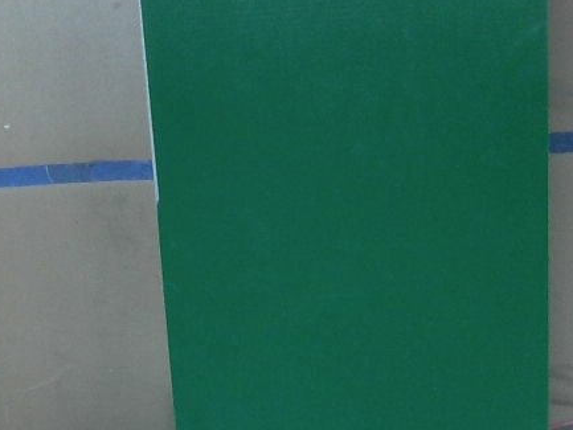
Tell me the distance from the viewpoint to point (560, 238). Use cm.
Answer:
From where the picture was taken, point (560, 238) is about 30.5 cm away.
How much distance separates the camera from point (410, 273)? Use cm.
Answer:
Looking through the camera, point (410, 273) is about 23.9 cm away.
From where this photo was taken, how far away is point (332, 159)? Use cm.
Answer:
In camera coordinates, point (332, 159) has a depth of 23.6 cm.
Are the camera and point (406, 209) separated by more than 50 cm? Return a boolean.
Answer:
false
